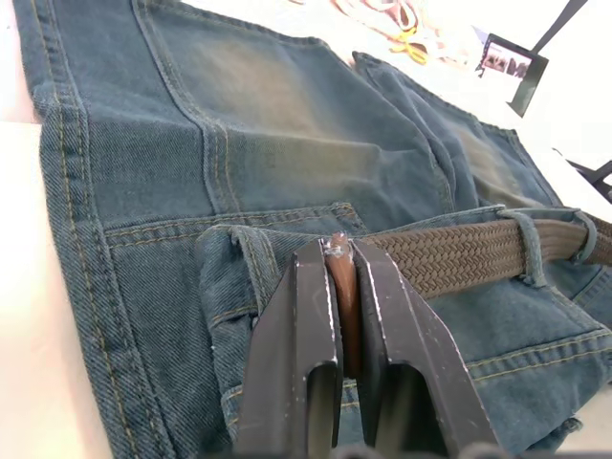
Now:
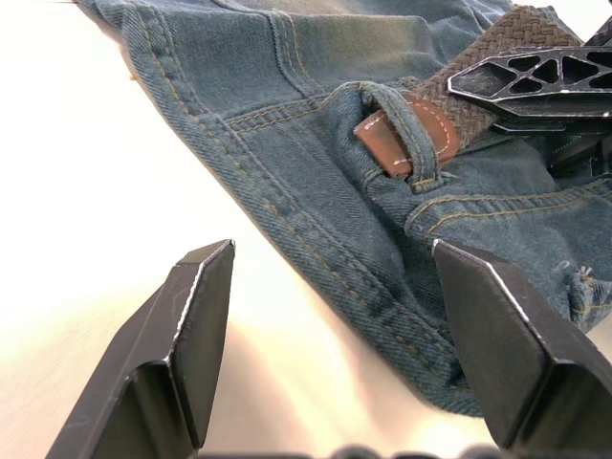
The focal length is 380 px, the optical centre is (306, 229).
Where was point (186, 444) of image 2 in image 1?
on the gripper
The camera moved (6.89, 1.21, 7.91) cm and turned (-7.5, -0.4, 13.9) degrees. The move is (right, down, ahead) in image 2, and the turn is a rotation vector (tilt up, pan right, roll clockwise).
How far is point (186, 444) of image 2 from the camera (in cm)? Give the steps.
Match in image 1: it moves with the camera, so can't triangulate
Depth ≈ 6.9 cm
